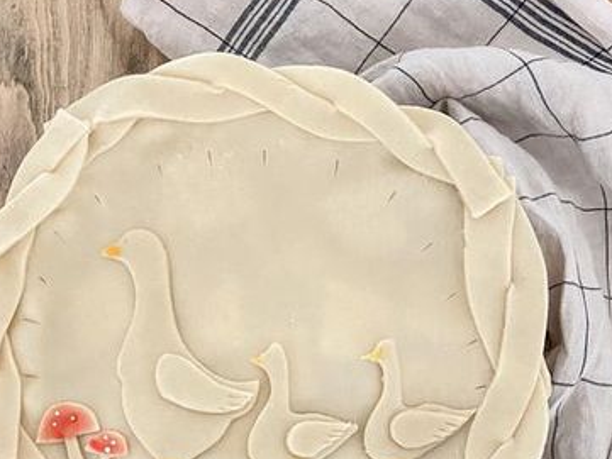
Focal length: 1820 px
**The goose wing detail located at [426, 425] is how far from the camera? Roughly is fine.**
798 mm.

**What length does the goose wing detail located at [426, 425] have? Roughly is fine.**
38 mm.

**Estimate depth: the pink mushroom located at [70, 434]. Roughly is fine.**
796 mm.

